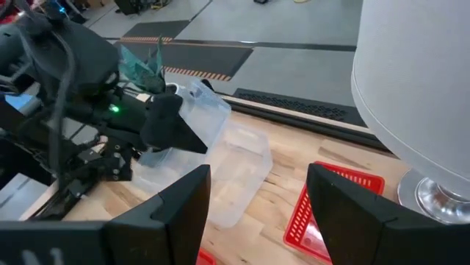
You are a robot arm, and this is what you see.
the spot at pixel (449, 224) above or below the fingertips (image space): below
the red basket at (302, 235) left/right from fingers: right by 9.6 cm
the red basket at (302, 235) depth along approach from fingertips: 21.1 cm
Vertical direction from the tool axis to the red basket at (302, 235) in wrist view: down
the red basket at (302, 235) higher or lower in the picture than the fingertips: lower
